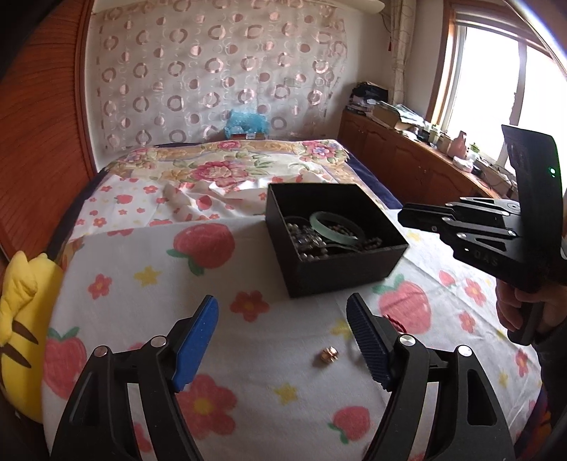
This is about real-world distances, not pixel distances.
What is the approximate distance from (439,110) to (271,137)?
163.0 cm

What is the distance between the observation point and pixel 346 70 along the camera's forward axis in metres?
1.567

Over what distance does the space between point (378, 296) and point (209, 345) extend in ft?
0.591

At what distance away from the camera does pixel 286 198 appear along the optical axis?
0.272 meters

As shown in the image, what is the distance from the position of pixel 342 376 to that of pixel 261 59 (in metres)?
2.072

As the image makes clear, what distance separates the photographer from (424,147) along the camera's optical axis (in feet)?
3.835

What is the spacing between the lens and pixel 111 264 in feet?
0.664

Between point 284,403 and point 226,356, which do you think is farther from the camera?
point 226,356

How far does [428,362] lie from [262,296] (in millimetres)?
168

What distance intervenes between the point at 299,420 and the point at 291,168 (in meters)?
1.065

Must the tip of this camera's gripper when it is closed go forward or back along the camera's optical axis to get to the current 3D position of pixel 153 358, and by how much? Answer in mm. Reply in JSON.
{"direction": "back", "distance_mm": 71}

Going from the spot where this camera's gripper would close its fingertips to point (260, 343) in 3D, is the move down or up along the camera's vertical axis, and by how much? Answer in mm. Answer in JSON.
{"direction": "down", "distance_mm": 52}

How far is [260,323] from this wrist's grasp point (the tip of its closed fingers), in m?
0.071

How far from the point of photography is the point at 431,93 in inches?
48.51

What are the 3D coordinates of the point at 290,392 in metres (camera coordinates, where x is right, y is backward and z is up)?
(0.005, -0.142, -0.119)

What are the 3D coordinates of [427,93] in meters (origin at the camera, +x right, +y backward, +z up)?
(1.281, -1.272, 1.310)

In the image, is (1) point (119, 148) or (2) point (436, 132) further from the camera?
(1) point (119, 148)

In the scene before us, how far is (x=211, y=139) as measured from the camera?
176.1 centimetres

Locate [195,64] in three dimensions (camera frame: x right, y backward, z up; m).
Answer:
(-0.714, -1.230, 1.437)

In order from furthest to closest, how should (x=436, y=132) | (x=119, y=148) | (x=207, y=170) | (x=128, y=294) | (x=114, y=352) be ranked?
(x=119, y=148), (x=436, y=132), (x=207, y=170), (x=128, y=294), (x=114, y=352)

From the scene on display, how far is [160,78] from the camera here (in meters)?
1.201

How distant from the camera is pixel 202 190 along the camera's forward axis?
0.787 metres

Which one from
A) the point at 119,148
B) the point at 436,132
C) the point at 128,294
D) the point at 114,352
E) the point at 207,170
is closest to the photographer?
the point at 114,352

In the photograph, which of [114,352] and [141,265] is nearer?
[114,352]

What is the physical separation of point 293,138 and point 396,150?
95.9 cm

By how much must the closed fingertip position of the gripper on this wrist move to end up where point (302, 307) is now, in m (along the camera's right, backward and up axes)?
(0.019, -0.073, -0.029)

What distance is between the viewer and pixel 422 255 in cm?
28.1
